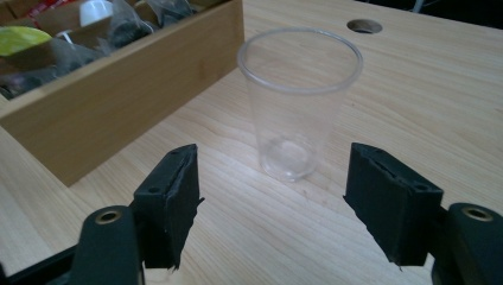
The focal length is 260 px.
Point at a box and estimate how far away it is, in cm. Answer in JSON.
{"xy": [76, 119], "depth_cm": 18.7}
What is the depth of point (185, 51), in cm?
23.9
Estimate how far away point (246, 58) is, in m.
0.154
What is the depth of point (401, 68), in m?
0.298
